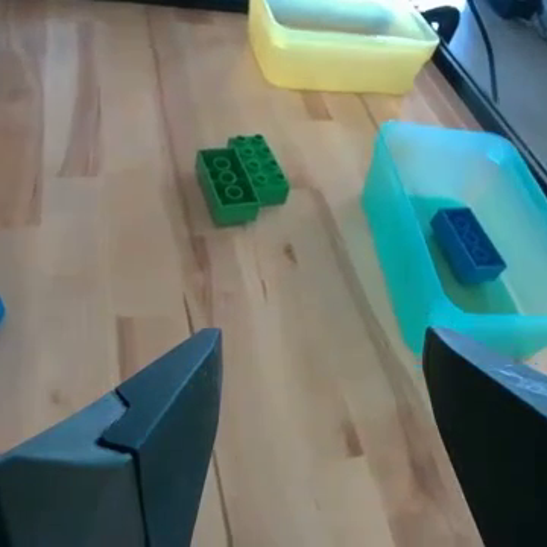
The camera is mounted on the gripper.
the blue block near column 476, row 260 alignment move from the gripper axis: right: 5.2 inches and down: 2.8 inches
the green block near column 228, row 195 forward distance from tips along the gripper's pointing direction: 10.4 inches
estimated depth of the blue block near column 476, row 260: 15.0 inches
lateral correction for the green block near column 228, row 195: left
